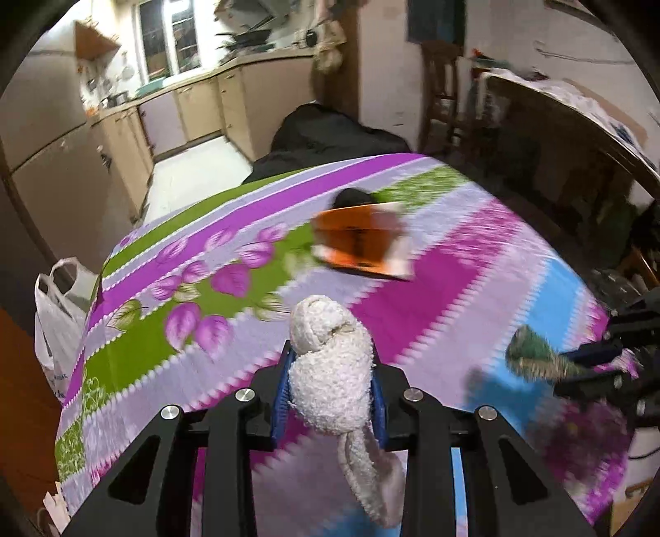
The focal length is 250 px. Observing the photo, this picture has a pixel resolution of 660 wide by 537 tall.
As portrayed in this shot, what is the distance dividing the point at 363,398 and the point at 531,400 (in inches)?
6.60

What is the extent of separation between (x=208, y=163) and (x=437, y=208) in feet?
6.74

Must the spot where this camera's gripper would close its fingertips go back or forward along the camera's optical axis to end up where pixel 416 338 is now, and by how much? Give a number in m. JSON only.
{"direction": "forward", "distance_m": 0.052}

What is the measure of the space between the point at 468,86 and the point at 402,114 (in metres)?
0.66

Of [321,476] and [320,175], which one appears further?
[320,175]

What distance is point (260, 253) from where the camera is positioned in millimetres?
252

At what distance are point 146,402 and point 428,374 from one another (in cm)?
22.3

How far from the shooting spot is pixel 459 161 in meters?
1.52

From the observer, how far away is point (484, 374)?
0.515 feet

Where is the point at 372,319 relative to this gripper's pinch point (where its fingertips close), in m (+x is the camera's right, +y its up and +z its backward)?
(0.035, 0.005, -0.066)

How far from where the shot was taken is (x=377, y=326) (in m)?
0.19

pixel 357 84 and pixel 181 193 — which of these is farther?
pixel 181 193

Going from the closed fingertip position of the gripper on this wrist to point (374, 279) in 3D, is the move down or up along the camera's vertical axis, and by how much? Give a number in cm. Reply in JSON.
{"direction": "up", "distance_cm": 3.6}

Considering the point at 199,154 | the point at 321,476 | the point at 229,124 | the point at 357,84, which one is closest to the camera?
the point at 321,476

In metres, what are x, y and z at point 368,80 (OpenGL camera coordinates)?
(0.215, 1.080, -1.040)

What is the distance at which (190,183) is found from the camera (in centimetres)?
157.1

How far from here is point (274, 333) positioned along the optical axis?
192 millimetres

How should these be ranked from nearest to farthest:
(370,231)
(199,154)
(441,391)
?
(441,391) < (370,231) < (199,154)

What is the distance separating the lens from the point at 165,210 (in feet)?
4.43

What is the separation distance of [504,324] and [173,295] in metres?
0.32

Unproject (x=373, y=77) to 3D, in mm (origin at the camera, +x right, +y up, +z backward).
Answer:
(241, 1104, -1032)

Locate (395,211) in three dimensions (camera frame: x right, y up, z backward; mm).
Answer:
(50, 52, -182)

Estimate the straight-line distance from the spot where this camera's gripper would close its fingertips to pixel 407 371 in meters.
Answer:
0.07

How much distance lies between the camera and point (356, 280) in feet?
0.73

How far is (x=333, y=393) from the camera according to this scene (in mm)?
78

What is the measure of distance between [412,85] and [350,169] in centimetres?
138.5

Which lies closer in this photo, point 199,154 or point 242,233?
point 242,233
